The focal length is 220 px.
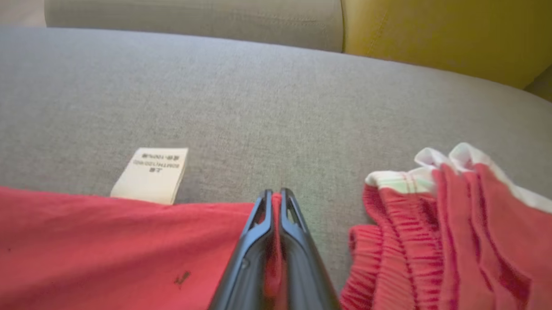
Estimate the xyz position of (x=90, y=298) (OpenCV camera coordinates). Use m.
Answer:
(-0.076, 0.059, 0.083)

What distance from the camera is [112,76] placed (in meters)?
0.19

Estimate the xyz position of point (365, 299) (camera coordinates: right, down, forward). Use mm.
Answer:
(36, 58, 85)

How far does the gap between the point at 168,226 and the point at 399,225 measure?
0.10 m

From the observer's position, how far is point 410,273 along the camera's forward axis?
0.08 metres

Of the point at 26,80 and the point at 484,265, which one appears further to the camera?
the point at 26,80

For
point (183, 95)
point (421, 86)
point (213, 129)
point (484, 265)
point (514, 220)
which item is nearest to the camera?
point (484, 265)

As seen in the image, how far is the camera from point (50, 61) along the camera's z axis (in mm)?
206

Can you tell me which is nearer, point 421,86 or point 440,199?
point 440,199

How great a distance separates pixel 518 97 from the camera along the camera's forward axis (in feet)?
0.90

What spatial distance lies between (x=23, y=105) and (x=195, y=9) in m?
0.30

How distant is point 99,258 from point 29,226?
0.04 m

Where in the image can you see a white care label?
[151, 174]

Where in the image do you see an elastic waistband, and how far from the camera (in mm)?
(419, 258), 86 mm

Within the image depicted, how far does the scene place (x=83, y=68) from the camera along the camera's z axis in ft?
0.65

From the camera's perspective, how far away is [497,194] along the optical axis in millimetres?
104

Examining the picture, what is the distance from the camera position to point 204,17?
385 millimetres

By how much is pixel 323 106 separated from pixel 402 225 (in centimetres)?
11.8

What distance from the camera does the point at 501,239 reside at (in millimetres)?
87
